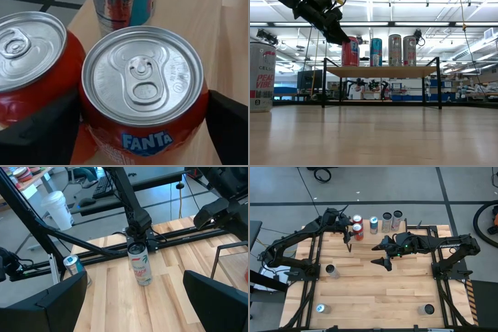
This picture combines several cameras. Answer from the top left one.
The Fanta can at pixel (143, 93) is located 2.2 centimeters from the end effector's fingertips.
